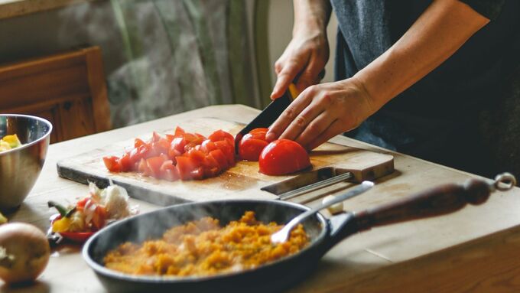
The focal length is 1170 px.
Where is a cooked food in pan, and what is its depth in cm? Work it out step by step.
Pixel: (206, 248)
Edge pixels: (104, 262), (307, 237)
Size in the image = √((307 − 104)² + (262 − 237)²) = 205 px
Actual size ≈ 19.4 cm
Depth = focal length × actual size ÷ size in the image = 1170 × 19.4 ÷ 205 = 110.7 cm
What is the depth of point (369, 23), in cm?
162.4
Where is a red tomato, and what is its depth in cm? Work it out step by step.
Pixel: (283, 157)
Edge pixels: (258, 161), (308, 154)
Size in the image = √((308 − 258)² + (161 − 154)²) = 50 px
Actual size ≈ 6.0 cm
Depth = focal length × actual size ÷ size in the image = 1170 × 6.0 ÷ 50 = 140.4 cm
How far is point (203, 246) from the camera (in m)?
1.11
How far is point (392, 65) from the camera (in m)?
1.47
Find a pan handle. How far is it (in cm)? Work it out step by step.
Pixel: (417, 206)
Edge pixels: (323, 242), (515, 179)
Size in the image = √((515 − 323)² + (242 − 179)²) = 202 px
Actual size ≈ 18.7 cm
Depth = focal length × actual size ÷ size in the image = 1170 × 18.7 ÷ 202 = 108.3 cm
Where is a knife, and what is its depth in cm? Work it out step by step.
Pixel: (268, 114)
Edge pixels: (235, 144), (297, 89)
Size in the image = √((297 − 235)² + (144 − 89)²) = 83 px
Actual size ≈ 11.0 cm
Depth = focal length × actual size ÷ size in the image = 1170 × 11.0 ÷ 83 = 155.1 cm
